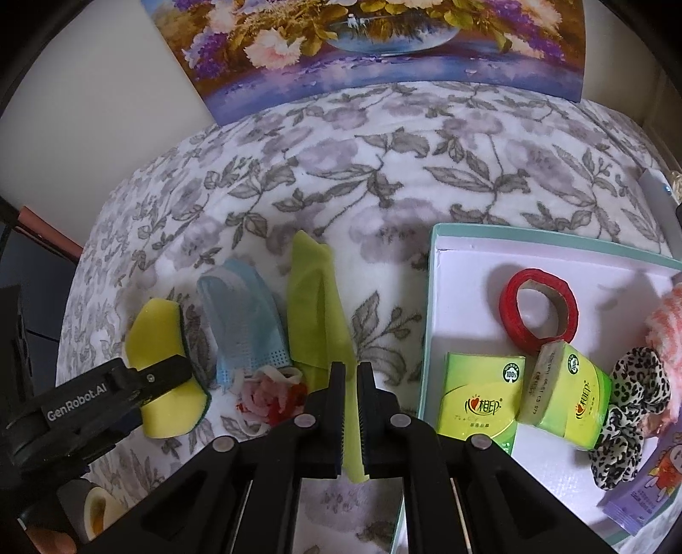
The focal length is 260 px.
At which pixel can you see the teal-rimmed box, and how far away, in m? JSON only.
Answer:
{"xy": [432, 298], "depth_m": 0.140}

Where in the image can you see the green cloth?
[313, 307]

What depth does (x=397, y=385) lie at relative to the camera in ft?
0.519

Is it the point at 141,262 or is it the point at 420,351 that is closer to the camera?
the point at 420,351

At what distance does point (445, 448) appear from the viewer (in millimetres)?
66

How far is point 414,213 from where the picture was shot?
0.191m

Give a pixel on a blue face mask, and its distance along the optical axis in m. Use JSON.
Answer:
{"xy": [247, 324], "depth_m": 0.154}

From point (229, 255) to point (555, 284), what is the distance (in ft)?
0.879

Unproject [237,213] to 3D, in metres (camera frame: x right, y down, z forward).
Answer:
(-0.112, -0.091, 0.246)

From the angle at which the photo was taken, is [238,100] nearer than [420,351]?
No

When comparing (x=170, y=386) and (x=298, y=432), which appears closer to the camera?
(x=298, y=432)

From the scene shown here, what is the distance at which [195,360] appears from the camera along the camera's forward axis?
20.6 centimetres

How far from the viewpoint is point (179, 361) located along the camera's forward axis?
142 mm

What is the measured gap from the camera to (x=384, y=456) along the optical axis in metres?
0.067

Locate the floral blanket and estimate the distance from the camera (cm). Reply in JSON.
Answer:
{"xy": [384, 171], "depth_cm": 21.1}

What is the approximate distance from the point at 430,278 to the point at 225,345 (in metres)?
0.130

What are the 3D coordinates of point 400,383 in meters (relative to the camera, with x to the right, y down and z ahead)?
(0.035, 0.052, 0.158)

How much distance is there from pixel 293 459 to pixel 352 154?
0.242 m

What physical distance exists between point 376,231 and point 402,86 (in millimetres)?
241

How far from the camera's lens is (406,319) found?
0.169m

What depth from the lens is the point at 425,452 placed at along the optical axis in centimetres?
6.1
